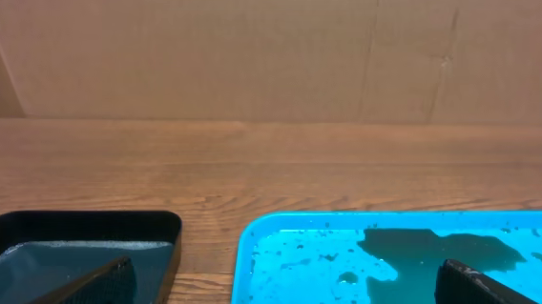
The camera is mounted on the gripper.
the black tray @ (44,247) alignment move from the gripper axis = 0.243 meters left, then 0.138 meters down
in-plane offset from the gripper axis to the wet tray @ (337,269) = 0.050 meters right, then 0.150 meters down
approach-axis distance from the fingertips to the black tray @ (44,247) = 0.168 meters
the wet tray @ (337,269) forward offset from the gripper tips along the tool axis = 0.153 meters
